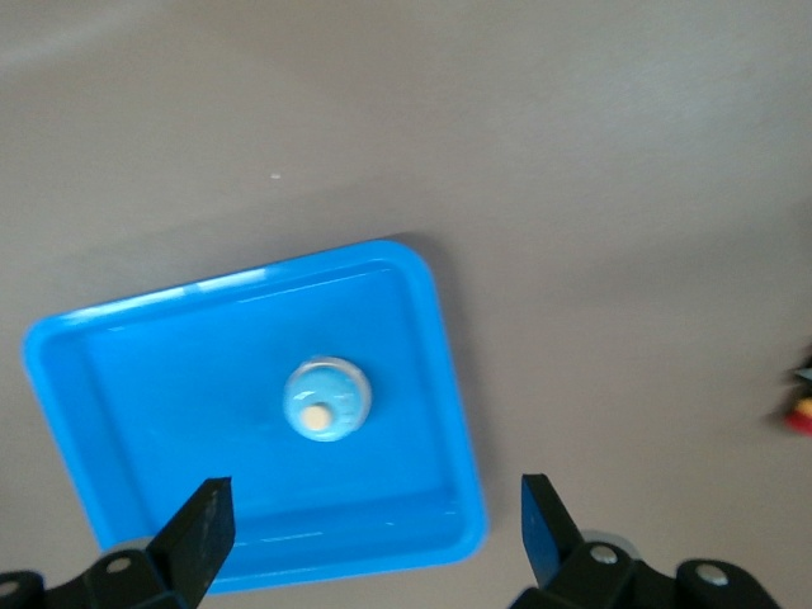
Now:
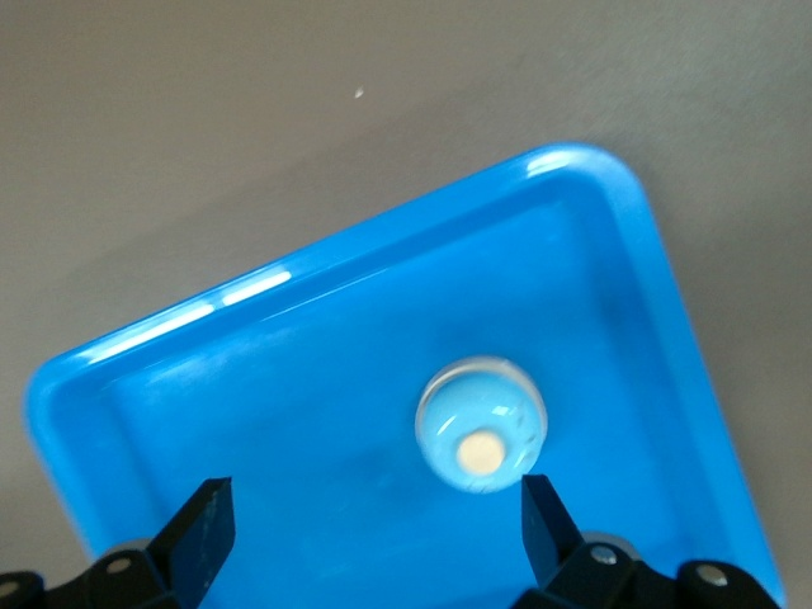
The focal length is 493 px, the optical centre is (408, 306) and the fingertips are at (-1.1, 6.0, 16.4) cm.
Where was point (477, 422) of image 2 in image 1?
[319, 399]
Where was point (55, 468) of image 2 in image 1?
[41, 392]
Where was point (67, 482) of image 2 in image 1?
[50, 403]
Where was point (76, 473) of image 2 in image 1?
[57, 398]
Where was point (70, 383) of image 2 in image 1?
[58, 335]
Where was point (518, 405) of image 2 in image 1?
[347, 391]
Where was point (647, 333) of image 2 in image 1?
[427, 362]
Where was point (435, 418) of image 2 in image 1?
[295, 392]
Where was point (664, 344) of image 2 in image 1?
[432, 371]
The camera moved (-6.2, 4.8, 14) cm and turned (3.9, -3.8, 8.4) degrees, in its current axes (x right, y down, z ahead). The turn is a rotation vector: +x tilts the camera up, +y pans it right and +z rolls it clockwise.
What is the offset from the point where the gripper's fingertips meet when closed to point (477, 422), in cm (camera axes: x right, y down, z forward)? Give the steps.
Match in image 1: (319, 399)
Lens distortion: small
Corrected for the turn = (319, 399) rotated by (-3.9, 3.8, -8.4) degrees = (368, 443)
Disparity in x = 368 − 477 = -109 px
Pixels from centre = 368 − 408 = -40 px
Depth = (focal length × move right − pixels from centre × move ahead) / disparity = (493 × (-6.2) − (-40) × 14) / (-109) = (-3056.6 − (-560)) / (-109) = -2496.6 / (-109) = 22.9 cm
Right of the camera = (x − centre x) × depth / focal length = (477 − 408) × 22.9 / 493 = 3.2 cm
Down from the camera = (y − centre y) × depth / focal length = (422 − 306) × 22.9 / 493 = 5.4 cm
From the fingertips = (right, down, depth) − fingertips = (3.2, 5.4, 22.9) − (-1.1, 6.0, 16.4) = (4.3, -0.6, 6.5) cm
Between the fingers? no
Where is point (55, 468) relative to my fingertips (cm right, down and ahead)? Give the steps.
Match in image 1: (41, 392)
Lens distortion: small
Corrected for the turn = (41, 392) rotated by (-3.9, 3.8, -8.4) degrees = (102, 472)
Disparity in x = 102 − 55 = 47 px
Pixels from centre = 102 − 408 = -306 px
Depth = (focal length × move right − pixels from centre × move ahead) / disparity = (493 × (-6.2) − (-306) × 14) / 47 = (-3056.6 − (-4284)) / 47 = 1227.4 / 47 = 26.1 cm
Right of the camera ≈ -19.0 cm
Down from the camera ≈ 8.7 cm
From the fingertips = (right, down, depth) − fingertips = (-19.0, 8.7, 26.1) − (-1.1, 6.0, 16.4) = (-17.9, 2.7, 9.7) cm
Between the fingers? no
